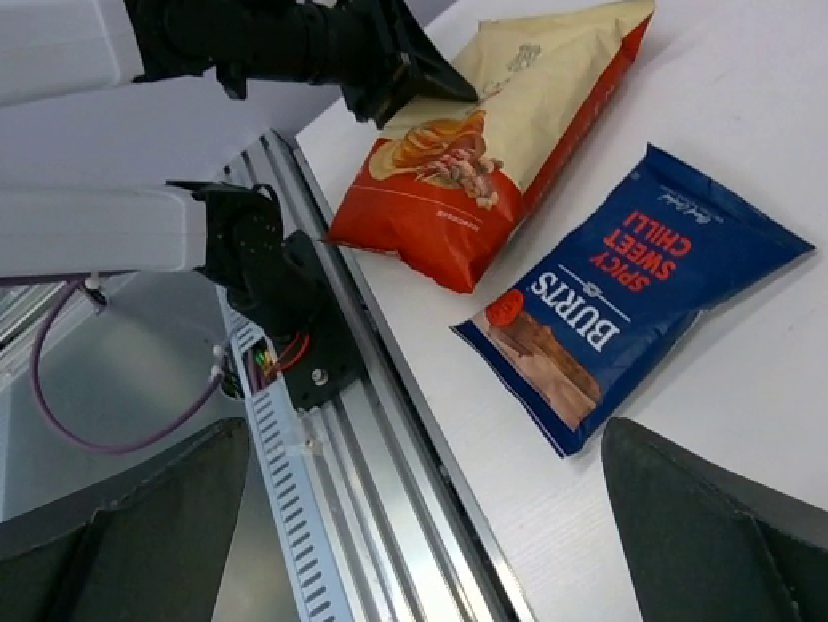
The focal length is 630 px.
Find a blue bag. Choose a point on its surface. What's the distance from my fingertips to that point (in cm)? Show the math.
Where the fingertips would meet: pixel (422, 429), depth ≈ 14.9 cm
Blue bag: pixel (673, 243), depth ≈ 39.1 cm
Ahead = object depth − fingertip depth = 39.1 − 14.9 = 24.2 cm
Right of the fingertips ≈ 15.5 cm
Down from the fingertips ≈ -8.4 cm
Straight-line distance = √(ahead² + right² + down²) = √(24.2² + 15.5² + (-8.4)²) = 29.9 cm
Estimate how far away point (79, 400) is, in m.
0.703
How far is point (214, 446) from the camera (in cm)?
12.7
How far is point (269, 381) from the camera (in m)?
0.556
